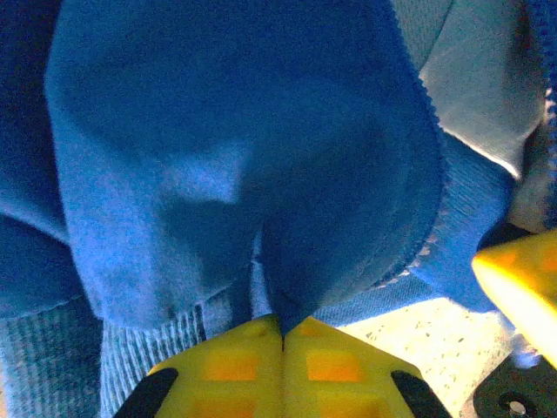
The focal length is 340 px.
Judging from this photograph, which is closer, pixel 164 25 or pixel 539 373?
pixel 164 25

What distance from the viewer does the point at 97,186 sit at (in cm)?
7.3

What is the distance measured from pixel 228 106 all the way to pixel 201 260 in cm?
3.4

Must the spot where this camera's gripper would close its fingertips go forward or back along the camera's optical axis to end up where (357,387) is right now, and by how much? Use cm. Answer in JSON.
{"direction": "back", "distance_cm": 3.4}

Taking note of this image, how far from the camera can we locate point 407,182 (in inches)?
3.37

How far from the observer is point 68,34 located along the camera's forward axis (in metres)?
0.065

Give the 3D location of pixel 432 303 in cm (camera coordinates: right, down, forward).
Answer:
(8.4, 5.2, 18.5)

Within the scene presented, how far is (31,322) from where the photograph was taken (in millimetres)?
86

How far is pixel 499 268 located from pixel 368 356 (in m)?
0.047

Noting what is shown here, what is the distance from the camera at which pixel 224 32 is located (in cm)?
7.0

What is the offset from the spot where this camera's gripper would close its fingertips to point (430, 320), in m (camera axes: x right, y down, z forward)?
(0.083, 0.027, 0.093)

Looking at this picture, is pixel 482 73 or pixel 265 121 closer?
pixel 265 121

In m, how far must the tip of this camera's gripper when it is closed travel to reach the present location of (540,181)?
0.084

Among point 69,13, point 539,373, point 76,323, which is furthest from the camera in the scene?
point 539,373

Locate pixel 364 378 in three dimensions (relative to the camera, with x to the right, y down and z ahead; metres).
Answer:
(0.016, 0.032, 0.063)

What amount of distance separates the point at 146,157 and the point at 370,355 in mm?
61

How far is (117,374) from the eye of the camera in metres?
0.086

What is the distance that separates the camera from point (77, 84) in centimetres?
6.7

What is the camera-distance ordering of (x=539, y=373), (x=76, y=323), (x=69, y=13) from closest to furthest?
(x=69, y=13) < (x=76, y=323) < (x=539, y=373)

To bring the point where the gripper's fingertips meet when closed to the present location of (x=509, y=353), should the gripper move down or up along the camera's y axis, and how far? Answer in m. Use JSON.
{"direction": "down", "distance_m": 0.066}

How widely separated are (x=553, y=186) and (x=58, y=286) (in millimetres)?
135

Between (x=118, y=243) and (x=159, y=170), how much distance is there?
21 millimetres

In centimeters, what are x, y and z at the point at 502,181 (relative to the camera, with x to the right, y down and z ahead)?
(6.7, -0.8, 10.0)

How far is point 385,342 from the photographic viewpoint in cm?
17.0

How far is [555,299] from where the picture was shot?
73 millimetres

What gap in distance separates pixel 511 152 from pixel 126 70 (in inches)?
4.10
